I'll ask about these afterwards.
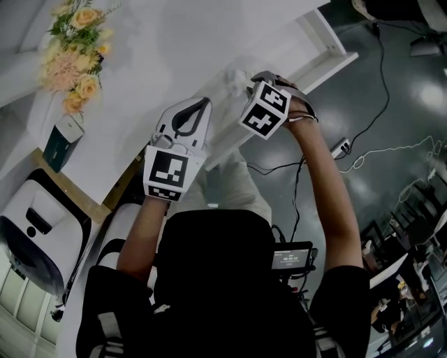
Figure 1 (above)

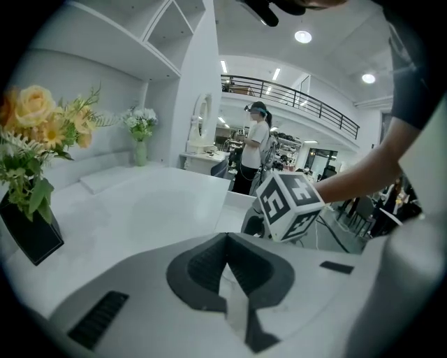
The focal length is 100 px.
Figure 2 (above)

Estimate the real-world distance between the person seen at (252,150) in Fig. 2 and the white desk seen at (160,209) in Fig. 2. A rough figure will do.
The segment joining the person seen at (252,150) in Fig. 2 and the white desk seen at (160,209) in Fig. 2 has a length of 124cm.
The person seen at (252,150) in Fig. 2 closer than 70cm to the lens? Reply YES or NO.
NO
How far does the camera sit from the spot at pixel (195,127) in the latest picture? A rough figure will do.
In camera coordinates, the spot at pixel (195,127) in the latest picture has a depth of 120cm.
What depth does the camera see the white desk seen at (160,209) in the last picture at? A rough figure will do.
The z-distance from the camera to the white desk seen at (160,209) in the last picture is 24cm.
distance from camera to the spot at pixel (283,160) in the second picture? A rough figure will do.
The z-distance from the camera to the spot at pixel (283,160) in the second picture is 403cm.
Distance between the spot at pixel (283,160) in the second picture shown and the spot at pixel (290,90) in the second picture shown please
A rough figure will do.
The real-world distance between the spot at pixel (283,160) in the second picture shown and the spot at pixel (290,90) in the second picture shown is approximately 295cm.
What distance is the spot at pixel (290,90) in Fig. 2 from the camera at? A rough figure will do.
The depth of the spot at pixel (290,90) in Fig. 2 is 303cm.
